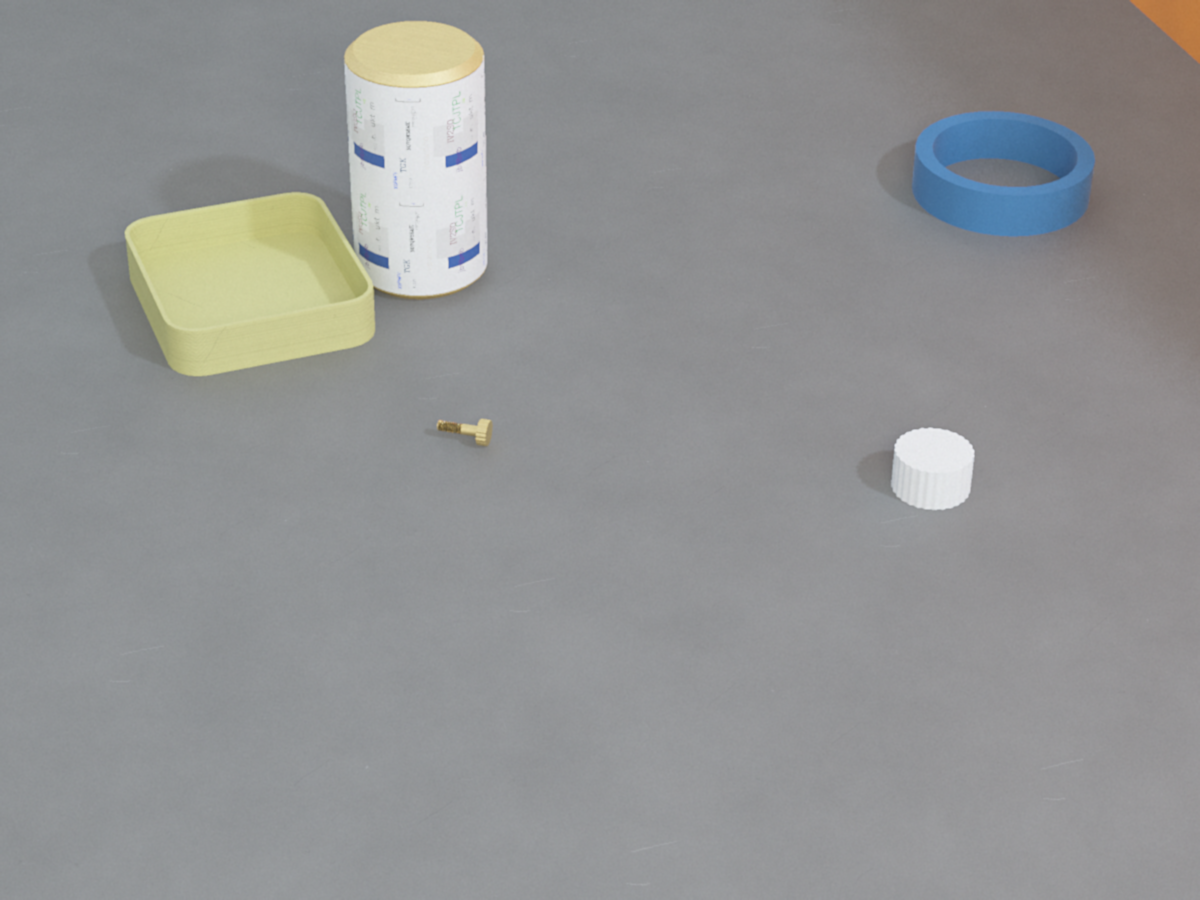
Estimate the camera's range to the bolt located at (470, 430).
Along the camera's viewing axis, the bolt located at (470, 430) is 113 centimeters out.
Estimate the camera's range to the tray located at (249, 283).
Along the camera's viewing axis, the tray located at (249, 283) is 124 centimeters out.
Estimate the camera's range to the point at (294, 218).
Along the camera's viewing axis, the point at (294, 218) is 127 centimeters out.
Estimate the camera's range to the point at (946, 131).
Along the camera's viewing axis, the point at (946, 131) is 134 centimeters out.
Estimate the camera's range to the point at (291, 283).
Along the camera's viewing axis, the point at (291, 283) is 124 centimeters out.
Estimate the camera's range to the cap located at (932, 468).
Along the camera's viewing axis, the cap located at (932, 468) is 108 centimeters out.
